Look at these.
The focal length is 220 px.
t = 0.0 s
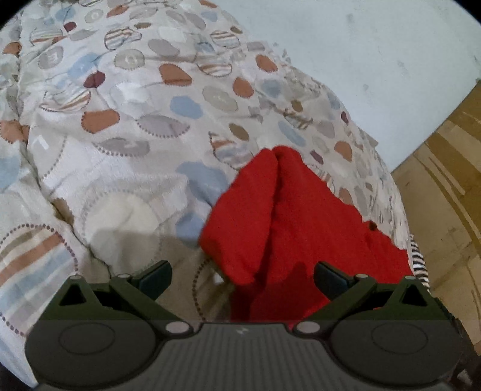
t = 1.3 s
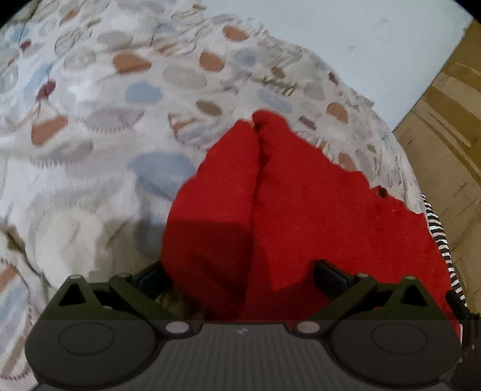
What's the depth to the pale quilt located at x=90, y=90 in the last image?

203mm

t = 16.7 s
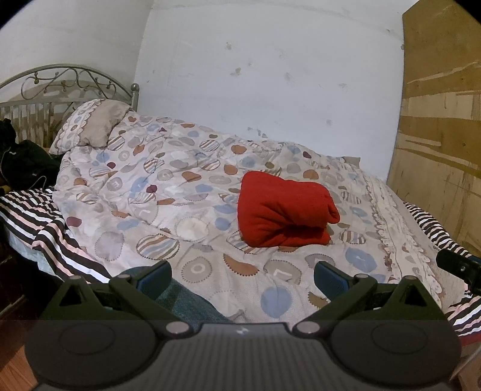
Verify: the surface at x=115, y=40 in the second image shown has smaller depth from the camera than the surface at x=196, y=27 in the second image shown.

yes

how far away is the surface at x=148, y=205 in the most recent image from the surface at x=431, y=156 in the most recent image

1512mm

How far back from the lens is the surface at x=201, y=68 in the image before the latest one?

318mm

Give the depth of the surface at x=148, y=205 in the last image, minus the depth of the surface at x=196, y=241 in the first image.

304mm

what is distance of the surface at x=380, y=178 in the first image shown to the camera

630mm

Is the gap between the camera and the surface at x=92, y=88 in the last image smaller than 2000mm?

yes

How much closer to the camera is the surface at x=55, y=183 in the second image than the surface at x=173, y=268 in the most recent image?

216mm

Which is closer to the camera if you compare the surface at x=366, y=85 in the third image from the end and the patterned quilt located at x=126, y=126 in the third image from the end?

the patterned quilt located at x=126, y=126 in the third image from the end

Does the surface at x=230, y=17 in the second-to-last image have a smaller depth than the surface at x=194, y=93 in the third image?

yes

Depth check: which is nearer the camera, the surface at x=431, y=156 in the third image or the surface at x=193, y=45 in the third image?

the surface at x=431, y=156 in the third image

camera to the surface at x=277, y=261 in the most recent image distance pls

384mm

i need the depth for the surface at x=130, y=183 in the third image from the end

167mm

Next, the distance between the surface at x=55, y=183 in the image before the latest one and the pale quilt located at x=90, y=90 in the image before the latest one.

169mm

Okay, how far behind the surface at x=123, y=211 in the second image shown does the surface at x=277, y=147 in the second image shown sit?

73mm

